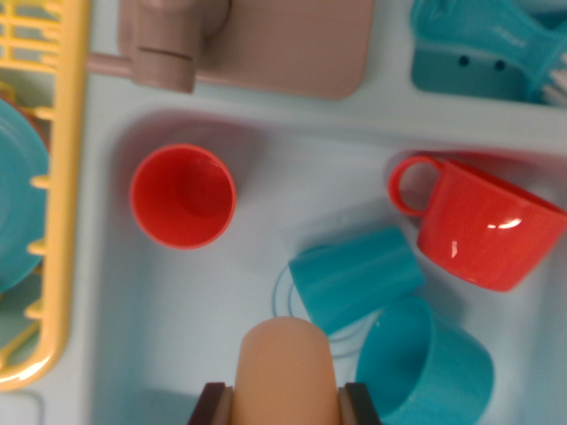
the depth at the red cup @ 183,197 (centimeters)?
26.0 cm
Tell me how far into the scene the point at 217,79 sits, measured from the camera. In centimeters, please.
18.1 cm
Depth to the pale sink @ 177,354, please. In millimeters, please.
273 mm
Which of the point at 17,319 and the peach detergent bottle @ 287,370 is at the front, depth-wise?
The peach detergent bottle @ 287,370
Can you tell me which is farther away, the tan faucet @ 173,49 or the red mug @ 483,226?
The red mug
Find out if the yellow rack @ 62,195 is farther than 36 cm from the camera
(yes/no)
No
